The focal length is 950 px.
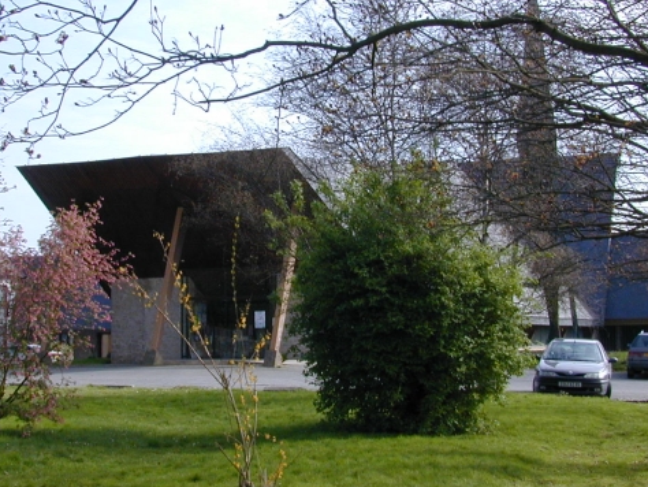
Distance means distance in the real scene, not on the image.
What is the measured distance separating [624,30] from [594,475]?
202 inches

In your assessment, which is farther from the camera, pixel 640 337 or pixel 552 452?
pixel 640 337

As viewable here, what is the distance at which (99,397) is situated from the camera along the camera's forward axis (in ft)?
64.7

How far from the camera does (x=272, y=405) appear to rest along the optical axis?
17.5 metres

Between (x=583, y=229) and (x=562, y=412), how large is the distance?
830cm

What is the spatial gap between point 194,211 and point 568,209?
30.4 meters

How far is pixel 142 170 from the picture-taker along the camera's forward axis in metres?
37.1

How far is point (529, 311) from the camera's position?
50.0ft

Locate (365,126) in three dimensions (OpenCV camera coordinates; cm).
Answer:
(37, -103, 829)

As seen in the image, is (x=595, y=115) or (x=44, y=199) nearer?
(x=595, y=115)

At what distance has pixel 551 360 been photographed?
23.7 metres

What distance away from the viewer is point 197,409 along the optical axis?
17428 mm

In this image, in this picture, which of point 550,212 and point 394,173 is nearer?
point 550,212

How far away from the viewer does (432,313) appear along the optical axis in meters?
13.3

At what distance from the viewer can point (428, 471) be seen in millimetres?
10217

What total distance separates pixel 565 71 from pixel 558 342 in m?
17.8

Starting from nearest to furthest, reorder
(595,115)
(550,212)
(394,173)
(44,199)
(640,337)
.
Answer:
(595,115), (550,212), (394,173), (640,337), (44,199)

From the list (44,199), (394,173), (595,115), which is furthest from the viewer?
(44,199)

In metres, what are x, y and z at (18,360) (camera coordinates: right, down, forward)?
(-4.16, 1.59, 12.83)

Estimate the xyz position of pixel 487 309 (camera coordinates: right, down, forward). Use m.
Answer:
(2.34, 0.95, 13.63)

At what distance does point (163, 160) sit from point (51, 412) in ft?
79.6

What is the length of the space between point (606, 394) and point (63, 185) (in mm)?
24178

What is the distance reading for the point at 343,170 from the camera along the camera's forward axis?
19267mm
